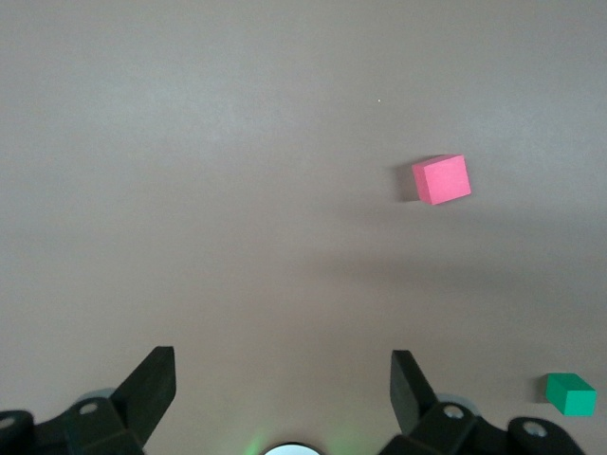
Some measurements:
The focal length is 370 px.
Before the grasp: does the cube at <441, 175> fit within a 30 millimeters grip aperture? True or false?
False

